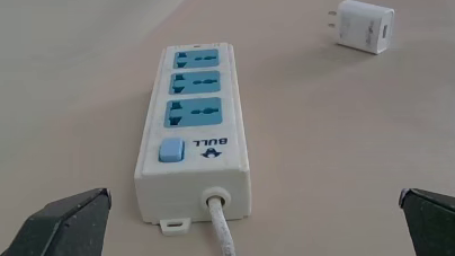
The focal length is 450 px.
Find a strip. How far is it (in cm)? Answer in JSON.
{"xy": [195, 123], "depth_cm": 24.3}
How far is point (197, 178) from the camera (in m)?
0.21
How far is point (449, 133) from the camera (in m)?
0.28
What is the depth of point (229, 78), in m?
0.28
